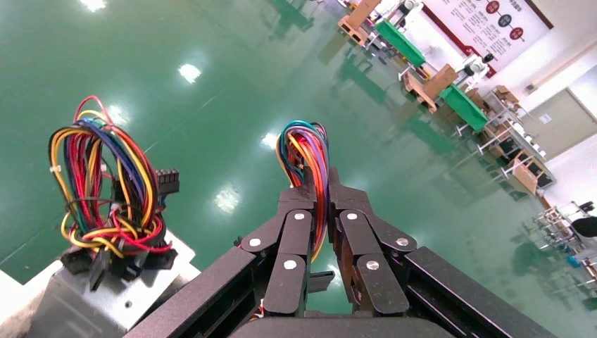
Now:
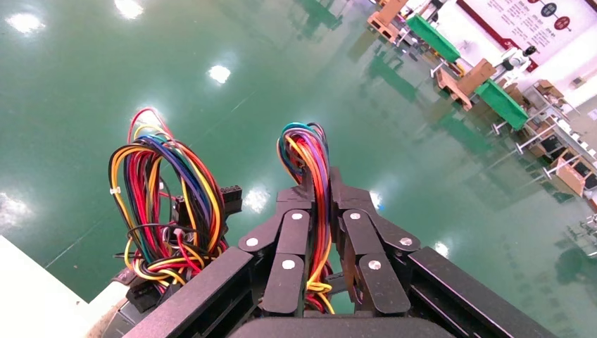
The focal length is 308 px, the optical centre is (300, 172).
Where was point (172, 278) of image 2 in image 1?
[104, 245]
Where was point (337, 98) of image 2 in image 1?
[307, 99]
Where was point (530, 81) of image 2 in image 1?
[489, 86]
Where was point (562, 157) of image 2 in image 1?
[518, 158]
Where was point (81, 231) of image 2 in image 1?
[35, 231]
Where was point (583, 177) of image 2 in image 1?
[535, 177]
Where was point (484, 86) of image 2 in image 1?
[448, 90]
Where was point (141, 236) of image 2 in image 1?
[77, 209]
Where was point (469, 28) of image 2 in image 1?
[434, 35]
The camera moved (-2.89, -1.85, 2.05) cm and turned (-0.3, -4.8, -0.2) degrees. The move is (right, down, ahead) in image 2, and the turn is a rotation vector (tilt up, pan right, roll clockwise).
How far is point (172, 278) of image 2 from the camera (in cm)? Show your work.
Same point in image 1: (104, 245)
Lens distortion: small
Without the rotation = (104, 245) rotated by (0.3, 4.8, 0.2) degrees = (138, 239)
Parallax in y = 239 - 278 = -39 px
Pixels from centre = 239 - 172 = 67 px
Depth = (focal length * move down - pixels from centre * move ahead) / parallax = (308 * (-1.85) - 67 * 2.05) / (-39) = (-569.8 - 137.35) / (-39) = -707.15 / (-39) = 18.1 cm
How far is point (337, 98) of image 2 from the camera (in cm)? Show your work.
Same point in image 1: (307, 99)
Lens distortion: small
Without the rotation = (307, 99) rotated by (0.3, 4.8, 0.2) degrees = (333, 97)
Parallax in x = 333 - 337 = -4 px, too small to triangulate
Depth by eye ~ 263.8 cm
